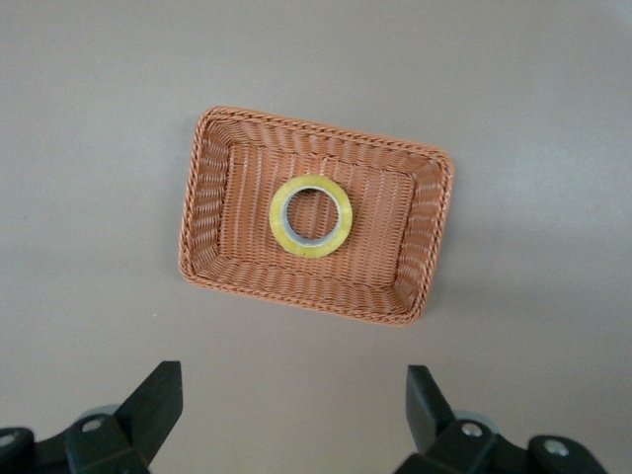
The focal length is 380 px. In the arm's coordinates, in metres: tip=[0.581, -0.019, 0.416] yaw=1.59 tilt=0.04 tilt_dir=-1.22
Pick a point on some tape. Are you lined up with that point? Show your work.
Tape: at (310, 217)
Where the gripper would land: (322, 254)
Error right in the picture ≈ -0.017 m
Error up in the picture ≈ 0.056 m
Picture right, in the arm's axes = (cos(yaw), sin(yaw)) = (cos(1.59), sin(1.59)) = (-0.019, 1.000)
Picture up, in the arm's axes = (-sin(yaw), cos(yaw)) = (-1.000, -0.019)
Move = error right × picture right + error up × picture up = -0.017 × (-0.019, 1.000) + 0.056 × (-1.000, -0.019) = (-0.056, -0.018) m
New position = tip + move = (0.581, -0.019) + (-0.056, -0.018) = (0.525, -0.037) m
Length of the move = √((-0.056)² + (-0.018)²) = 0.059 m
Lined up (within 0.02 m)? 0.059 ≥ 0.02, so no
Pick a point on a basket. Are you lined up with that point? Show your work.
Basket: at (198, 217)
Where the gripper would land: (322, 254)
Error right in the picture ≈ -0.171 m
Error up in the picture ≈ 0.061 m
Picture right, in the arm's axes = (cos(yaw), sin(yaw)) = (cos(1.59), sin(1.59)) = (-0.019, 1.000)
Picture up, in the arm's axes = (-sin(yaw), cos(yaw)) = (-1.000, -0.019)
Move = error right × picture right + error up × picture up = -0.171 × (-0.019, 1.000) + 0.061 × (-1.000, -0.019) = (-0.058, -0.172) m
New position = tip + move = (0.581, -0.019) + (-0.058, -0.172) = (0.523, -0.191) m
Length of the move = √((-0.058)² + (-0.172)²) = 0.182 m
Lined up (within 0.02 m)? 0.182 ≥ 0.02, so no
